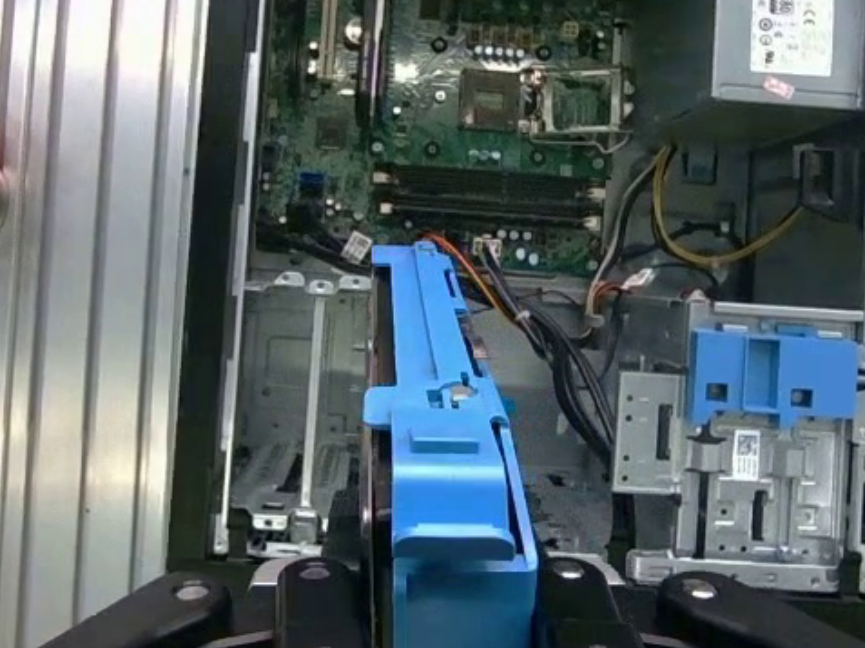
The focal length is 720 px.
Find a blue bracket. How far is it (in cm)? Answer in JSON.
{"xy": [791, 374], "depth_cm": 35.1}
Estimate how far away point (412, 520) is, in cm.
11.1
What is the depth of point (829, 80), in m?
0.369
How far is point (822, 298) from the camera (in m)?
0.401
